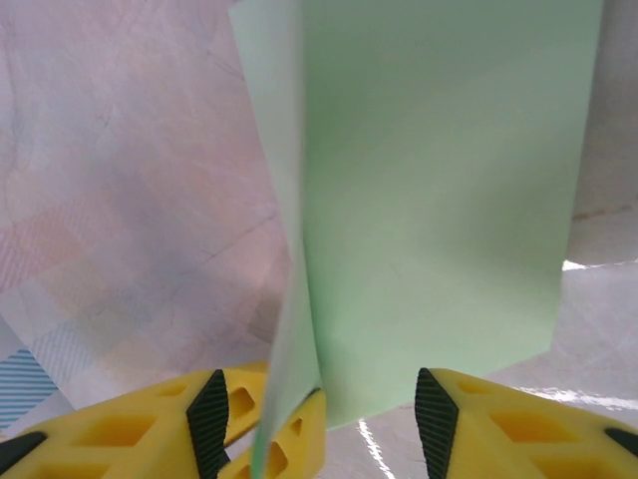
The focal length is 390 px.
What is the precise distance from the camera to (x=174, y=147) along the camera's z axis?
0.17m

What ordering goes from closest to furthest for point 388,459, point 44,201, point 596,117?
point 596,117 → point 388,459 → point 44,201

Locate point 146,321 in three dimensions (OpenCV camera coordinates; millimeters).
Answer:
(-119, 57, 275)

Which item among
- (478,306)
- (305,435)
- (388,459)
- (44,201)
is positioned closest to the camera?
(478,306)

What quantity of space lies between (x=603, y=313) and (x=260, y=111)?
12.0 cm

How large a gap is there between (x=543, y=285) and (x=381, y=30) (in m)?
0.08

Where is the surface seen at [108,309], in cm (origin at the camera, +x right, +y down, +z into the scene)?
(-16.1, 5.4, 30.4)

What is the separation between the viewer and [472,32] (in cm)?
9.0

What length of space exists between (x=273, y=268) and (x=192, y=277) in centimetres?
6.4

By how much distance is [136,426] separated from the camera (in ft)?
0.23

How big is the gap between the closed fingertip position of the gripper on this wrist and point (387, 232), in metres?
0.06

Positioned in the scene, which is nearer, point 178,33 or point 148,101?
point 178,33

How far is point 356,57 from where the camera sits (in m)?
0.11

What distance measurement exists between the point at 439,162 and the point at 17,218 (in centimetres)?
34.6

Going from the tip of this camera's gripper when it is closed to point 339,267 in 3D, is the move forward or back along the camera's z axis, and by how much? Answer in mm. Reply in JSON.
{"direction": "forward", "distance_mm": 53}

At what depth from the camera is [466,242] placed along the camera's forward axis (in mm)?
116

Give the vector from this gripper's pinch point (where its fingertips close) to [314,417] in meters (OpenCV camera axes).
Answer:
(-0.001, 0.035, 0.062)

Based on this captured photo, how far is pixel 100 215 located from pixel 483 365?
220 mm

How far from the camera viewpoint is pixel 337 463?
0.23 meters

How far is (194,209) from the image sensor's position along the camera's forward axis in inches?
7.11

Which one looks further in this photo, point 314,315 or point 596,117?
point 314,315

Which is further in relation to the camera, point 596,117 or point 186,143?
point 186,143

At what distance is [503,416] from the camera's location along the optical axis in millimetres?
69

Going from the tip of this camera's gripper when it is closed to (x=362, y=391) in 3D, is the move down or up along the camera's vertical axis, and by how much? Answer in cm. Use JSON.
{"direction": "down", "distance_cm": 3.0}

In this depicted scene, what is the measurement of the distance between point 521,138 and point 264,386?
5.01 inches

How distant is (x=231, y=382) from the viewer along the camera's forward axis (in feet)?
0.53

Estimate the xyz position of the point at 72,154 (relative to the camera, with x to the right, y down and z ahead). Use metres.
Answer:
(-0.135, -0.048, 0.217)
